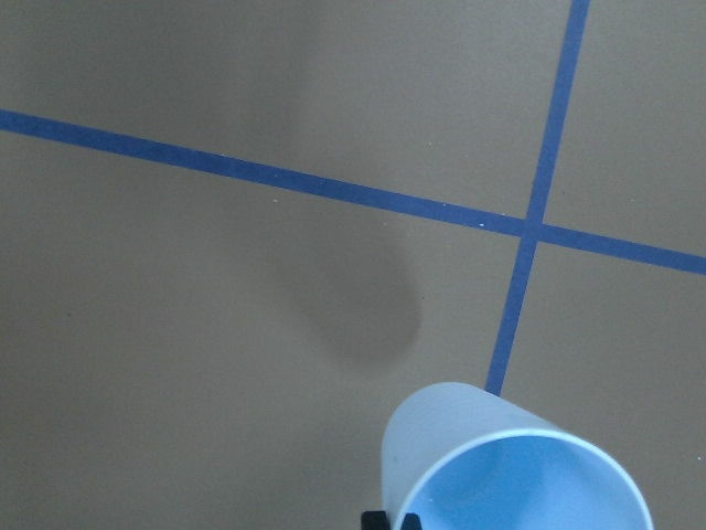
1. How far off is the surface at (216, 487) from whoever took this picture?
287mm
2. The surface at (417, 377) — depth?
289mm
3. which one is more distant the surface at (305, 421) or the surface at (444, 449)
the surface at (305, 421)
4. How far into the scene is the surface at (539, 406), counting from the camera?
298mm
5. Along the viewing direction, how far away is the surface at (97, 186)?
262mm
6. Along the viewing direction, how far away is the surface at (330, 151)?
270mm
7. What's the length of the vector from the surface at (444, 449) to the surface at (216, 487)?
173mm
8. Please determine how far apart the surface at (305, 421) and the surface at (417, 377) are.
68mm
